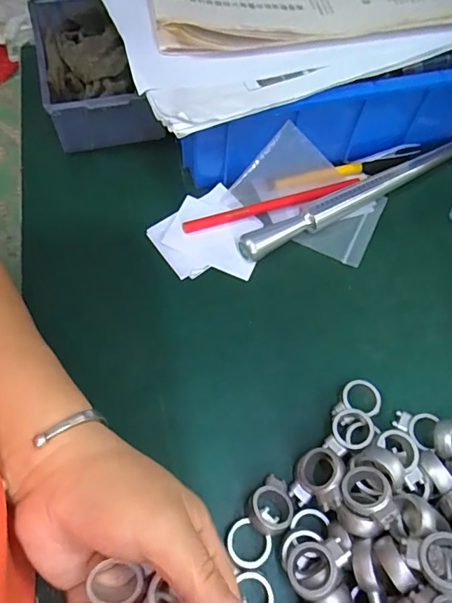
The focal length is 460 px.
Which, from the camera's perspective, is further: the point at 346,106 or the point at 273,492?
the point at 346,106

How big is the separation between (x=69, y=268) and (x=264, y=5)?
0.792 ft

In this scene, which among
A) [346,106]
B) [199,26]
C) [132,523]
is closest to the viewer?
[132,523]

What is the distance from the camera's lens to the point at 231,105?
0.308 metres

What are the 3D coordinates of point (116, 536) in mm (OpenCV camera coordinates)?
(-45, 96, 188)

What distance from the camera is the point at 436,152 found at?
402mm

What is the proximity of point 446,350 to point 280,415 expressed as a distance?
13.6 centimetres

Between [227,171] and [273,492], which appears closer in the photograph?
[273,492]

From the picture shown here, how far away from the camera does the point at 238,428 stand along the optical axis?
0.300m

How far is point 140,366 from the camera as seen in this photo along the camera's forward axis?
319 mm

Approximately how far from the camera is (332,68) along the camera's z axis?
1.059 feet

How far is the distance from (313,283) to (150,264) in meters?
0.128

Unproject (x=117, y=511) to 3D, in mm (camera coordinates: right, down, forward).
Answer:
(-45, 86, 188)

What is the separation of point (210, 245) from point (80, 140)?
0.148 metres

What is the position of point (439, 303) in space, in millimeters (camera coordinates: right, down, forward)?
(165, 2, 354)

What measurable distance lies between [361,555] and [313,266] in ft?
0.657

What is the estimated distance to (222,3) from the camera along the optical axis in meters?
0.329

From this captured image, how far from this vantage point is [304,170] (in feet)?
1.259

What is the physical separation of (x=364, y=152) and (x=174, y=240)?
0.183 metres

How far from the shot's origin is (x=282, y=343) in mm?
330

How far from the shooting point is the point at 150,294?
34.8 centimetres

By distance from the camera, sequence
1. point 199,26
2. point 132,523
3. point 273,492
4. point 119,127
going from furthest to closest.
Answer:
point 119,127 > point 199,26 > point 273,492 > point 132,523

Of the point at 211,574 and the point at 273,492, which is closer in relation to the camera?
the point at 211,574
